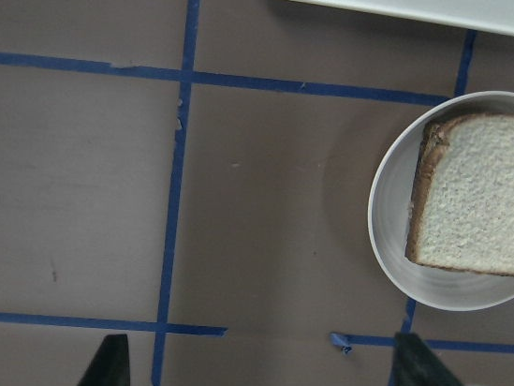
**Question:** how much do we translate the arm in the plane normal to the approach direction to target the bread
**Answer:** 0.195 metres right and 0.012 metres up

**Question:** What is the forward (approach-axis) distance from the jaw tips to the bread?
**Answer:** ~0.218 metres

